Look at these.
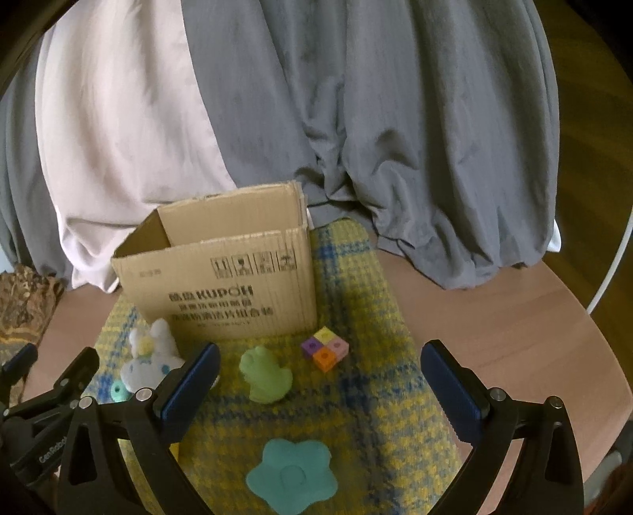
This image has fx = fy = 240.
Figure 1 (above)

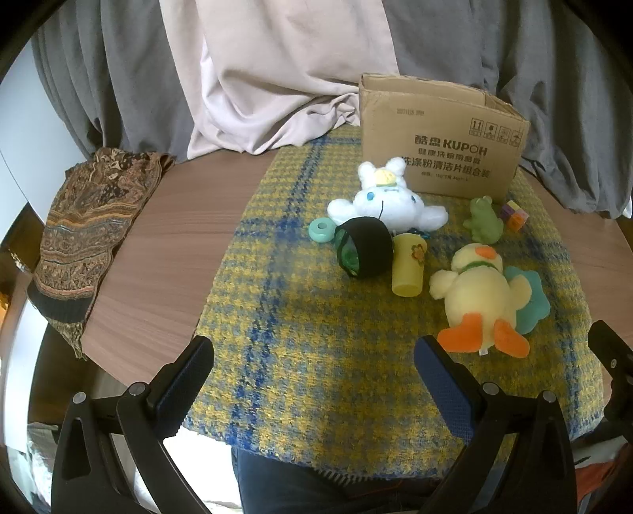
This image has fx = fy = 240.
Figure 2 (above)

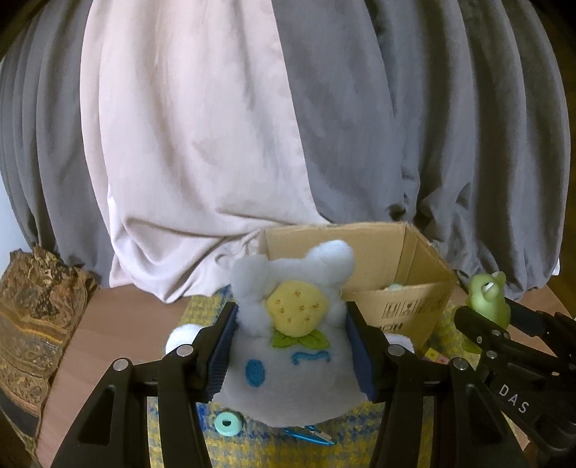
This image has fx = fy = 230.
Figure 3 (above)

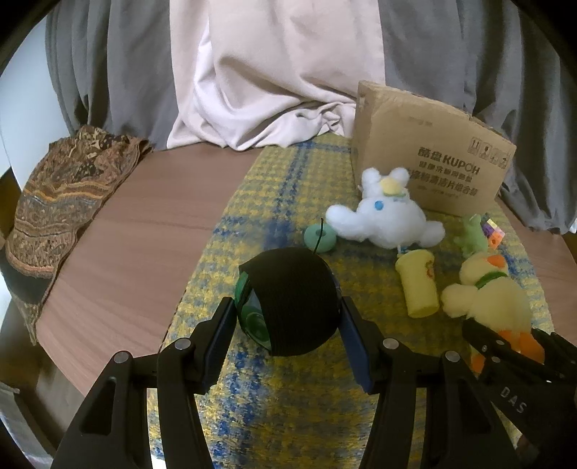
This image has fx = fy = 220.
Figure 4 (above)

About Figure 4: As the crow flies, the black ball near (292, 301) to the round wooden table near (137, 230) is 29 cm.
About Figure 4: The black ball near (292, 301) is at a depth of 10 cm.
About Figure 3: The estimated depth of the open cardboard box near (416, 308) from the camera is 22 cm.
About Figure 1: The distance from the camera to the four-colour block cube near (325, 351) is 26 cm.
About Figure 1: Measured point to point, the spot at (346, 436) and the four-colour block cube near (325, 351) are 10 cm apart.
